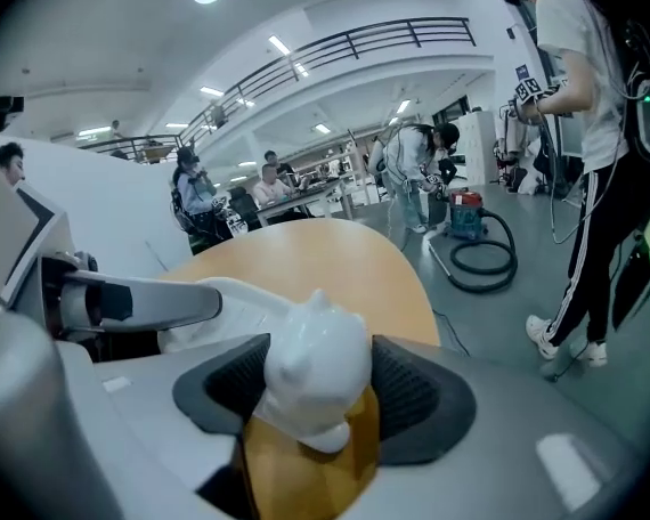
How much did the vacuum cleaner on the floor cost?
I can't tell what the vacuum cleaner cost from this photo.
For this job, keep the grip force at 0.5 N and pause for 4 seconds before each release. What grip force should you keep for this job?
I should keep the grip force at 0.5 N.
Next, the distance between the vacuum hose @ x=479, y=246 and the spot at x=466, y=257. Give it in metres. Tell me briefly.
Approximately 0.20 meters.
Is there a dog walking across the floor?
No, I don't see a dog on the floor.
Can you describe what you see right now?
My gripper is holding a glossy white object near a rounded wooden tabletop, in a large indoor space with several people, a vacuum cleaner with a black hose, and a railed balcony above.
